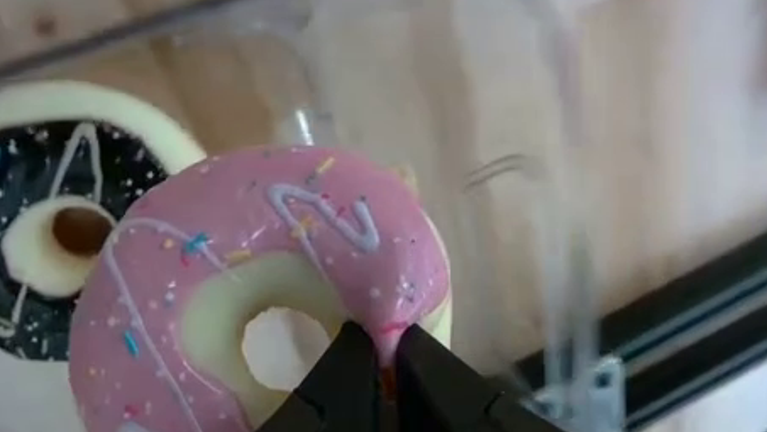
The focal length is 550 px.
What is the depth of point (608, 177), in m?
0.23
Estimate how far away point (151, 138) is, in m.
0.15
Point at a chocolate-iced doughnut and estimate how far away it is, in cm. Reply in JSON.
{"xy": [46, 158], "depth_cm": 13.6}
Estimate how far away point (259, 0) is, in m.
0.16
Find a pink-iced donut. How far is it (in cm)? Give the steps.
Location: (280, 227)
Opposite edges: (71, 384), (417, 201)
Size in pixels = sqrt((417 - 71)**2 + (384 - 201)**2) = 391 px
Real size ~ 7.5 cm
Distance from the camera = focal length * real size / size in pixels = 550 * 7.5 / 391 = 10.5 cm
